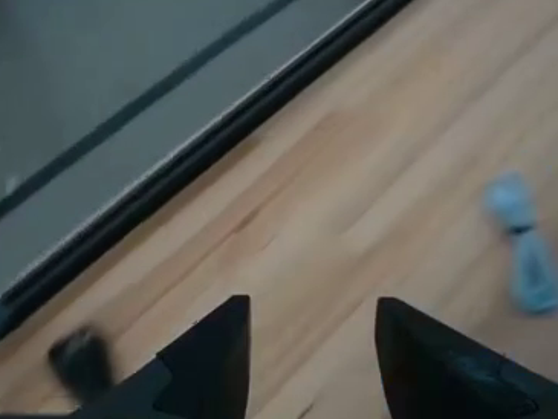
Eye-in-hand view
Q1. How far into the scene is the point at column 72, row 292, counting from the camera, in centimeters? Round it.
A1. 39

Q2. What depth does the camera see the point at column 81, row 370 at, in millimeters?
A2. 335

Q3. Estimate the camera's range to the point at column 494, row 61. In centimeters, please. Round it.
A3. 48

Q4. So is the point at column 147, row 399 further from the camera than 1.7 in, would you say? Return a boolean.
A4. True

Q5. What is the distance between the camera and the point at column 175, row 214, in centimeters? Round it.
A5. 42

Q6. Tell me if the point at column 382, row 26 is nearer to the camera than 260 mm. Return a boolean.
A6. False

